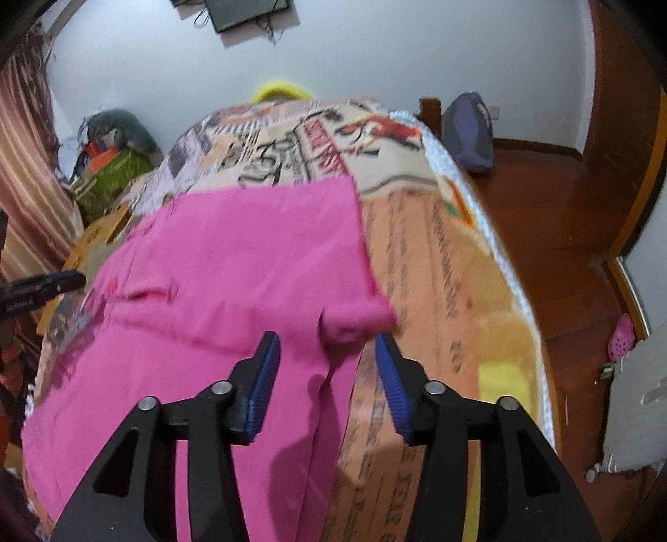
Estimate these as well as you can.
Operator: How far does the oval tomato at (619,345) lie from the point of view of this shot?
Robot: I can't answer that: there isn't an oval tomato in the photo.
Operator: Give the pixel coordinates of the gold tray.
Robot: There isn't a gold tray in this view.
